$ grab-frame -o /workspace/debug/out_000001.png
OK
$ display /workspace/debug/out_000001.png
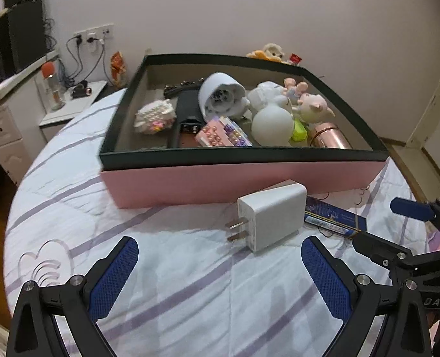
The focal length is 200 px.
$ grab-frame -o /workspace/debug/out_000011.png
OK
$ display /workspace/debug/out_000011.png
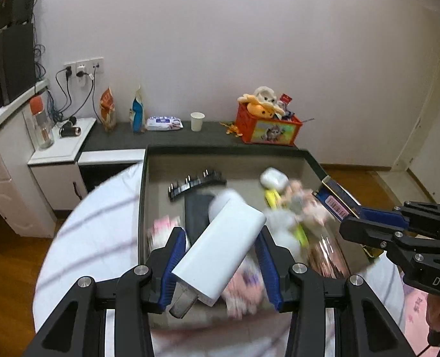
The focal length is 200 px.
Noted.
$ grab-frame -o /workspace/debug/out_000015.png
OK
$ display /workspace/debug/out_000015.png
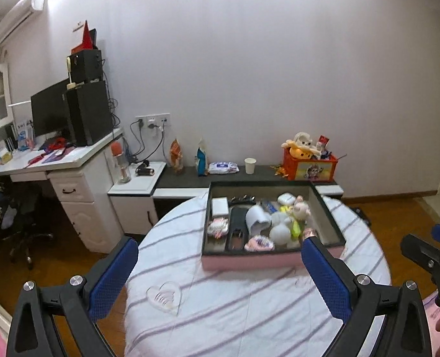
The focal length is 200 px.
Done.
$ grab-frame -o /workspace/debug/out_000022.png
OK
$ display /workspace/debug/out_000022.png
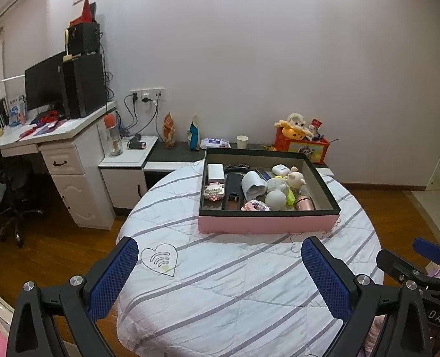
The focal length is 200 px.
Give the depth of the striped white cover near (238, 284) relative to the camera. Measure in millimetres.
278
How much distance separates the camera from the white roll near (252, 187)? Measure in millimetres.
432
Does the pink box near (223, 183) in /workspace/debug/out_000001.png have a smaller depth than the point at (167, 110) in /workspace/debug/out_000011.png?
yes
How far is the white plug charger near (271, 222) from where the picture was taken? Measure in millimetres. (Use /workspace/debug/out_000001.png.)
131
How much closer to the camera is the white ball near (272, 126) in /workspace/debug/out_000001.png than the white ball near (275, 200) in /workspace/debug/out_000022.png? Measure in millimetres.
208
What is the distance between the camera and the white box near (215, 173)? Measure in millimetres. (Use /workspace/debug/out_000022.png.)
472
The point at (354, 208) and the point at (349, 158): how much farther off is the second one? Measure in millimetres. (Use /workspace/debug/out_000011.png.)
1639
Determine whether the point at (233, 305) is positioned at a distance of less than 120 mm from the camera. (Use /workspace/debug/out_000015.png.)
no
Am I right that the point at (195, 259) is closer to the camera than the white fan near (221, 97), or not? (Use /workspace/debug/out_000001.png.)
yes
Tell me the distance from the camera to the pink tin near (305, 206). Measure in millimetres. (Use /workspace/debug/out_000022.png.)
371
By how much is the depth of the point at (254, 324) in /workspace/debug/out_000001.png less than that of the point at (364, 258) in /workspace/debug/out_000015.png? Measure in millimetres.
221
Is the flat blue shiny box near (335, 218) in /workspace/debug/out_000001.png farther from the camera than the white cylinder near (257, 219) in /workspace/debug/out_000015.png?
no
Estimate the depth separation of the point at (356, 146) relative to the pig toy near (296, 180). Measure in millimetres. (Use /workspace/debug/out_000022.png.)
993
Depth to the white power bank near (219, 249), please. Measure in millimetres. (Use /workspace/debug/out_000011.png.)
82
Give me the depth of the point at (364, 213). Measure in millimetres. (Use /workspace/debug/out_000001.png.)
174
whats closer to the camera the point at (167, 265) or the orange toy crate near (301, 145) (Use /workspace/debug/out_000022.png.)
point at (167, 265)
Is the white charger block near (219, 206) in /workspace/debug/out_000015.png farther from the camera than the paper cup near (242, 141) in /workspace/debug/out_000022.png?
no
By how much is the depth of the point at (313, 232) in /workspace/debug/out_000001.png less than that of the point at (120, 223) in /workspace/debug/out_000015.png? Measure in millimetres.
1064
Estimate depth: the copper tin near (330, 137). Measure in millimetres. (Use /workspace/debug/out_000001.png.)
182
